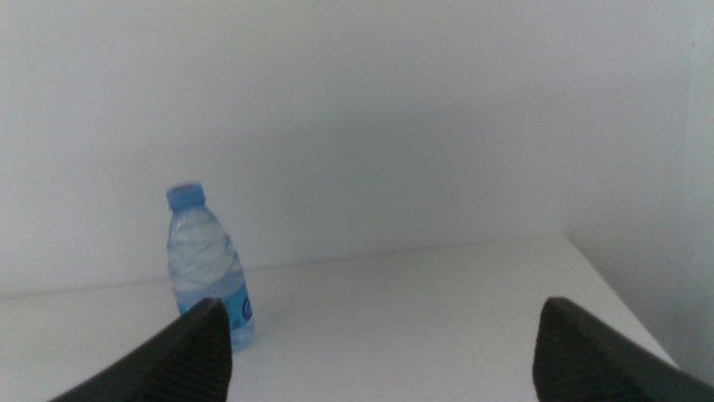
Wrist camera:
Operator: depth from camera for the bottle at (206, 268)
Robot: approximately 46.4 centimeters
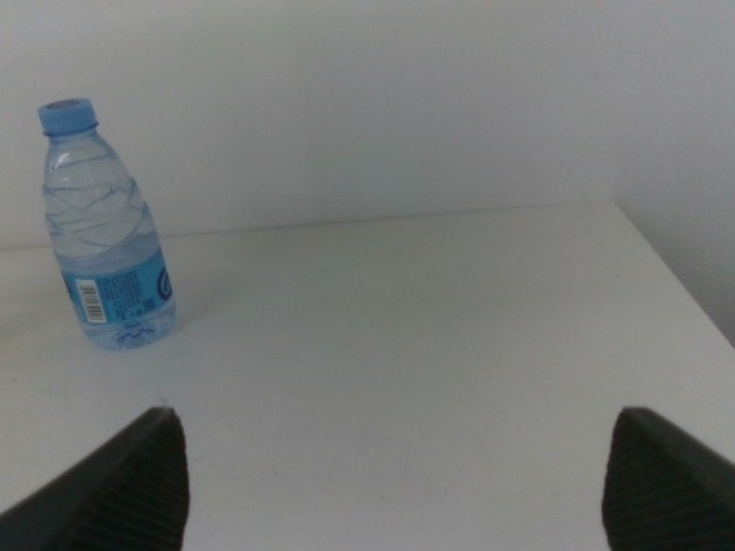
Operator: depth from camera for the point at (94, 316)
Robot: approximately 45.8 centimeters
